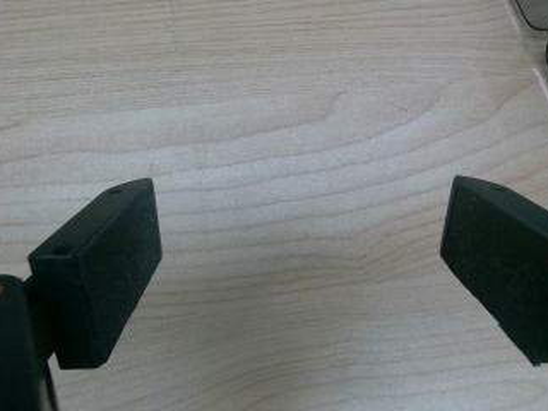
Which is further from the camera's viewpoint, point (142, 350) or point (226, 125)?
point (226, 125)

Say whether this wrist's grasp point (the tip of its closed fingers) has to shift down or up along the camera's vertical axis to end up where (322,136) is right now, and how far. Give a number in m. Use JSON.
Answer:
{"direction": "up", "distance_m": 0.025}

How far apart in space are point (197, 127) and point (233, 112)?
0.017 m

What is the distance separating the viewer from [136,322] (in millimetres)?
131

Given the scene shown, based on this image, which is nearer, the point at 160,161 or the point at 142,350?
the point at 142,350

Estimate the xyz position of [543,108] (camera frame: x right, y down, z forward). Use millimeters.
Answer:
(130, -47, 176)

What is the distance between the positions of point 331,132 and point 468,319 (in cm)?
9.3

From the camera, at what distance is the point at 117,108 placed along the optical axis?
154mm

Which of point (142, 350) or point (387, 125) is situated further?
point (387, 125)

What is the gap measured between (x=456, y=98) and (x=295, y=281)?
0.379ft

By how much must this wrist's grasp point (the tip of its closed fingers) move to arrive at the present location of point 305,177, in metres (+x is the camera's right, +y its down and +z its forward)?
(0.007, -0.007, 0.046)

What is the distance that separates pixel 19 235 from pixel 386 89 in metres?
0.162

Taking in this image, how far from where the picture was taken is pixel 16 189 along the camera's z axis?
140 mm

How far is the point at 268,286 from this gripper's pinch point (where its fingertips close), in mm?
48

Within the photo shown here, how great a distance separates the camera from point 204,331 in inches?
5.22

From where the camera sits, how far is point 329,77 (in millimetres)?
169

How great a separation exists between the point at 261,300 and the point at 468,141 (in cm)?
11.7

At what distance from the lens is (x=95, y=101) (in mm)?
154

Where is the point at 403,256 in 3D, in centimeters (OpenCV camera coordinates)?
(5.2, 2.0, 14.8)

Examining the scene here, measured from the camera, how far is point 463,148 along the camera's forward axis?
166 millimetres

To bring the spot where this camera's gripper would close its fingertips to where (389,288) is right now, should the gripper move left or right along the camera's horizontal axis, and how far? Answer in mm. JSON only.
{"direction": "right", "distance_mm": 39}

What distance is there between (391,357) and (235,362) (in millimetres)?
57

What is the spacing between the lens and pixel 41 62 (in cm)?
15.6

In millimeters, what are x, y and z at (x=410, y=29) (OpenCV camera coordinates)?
(67, -87, 182)

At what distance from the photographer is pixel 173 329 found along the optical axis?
132mm
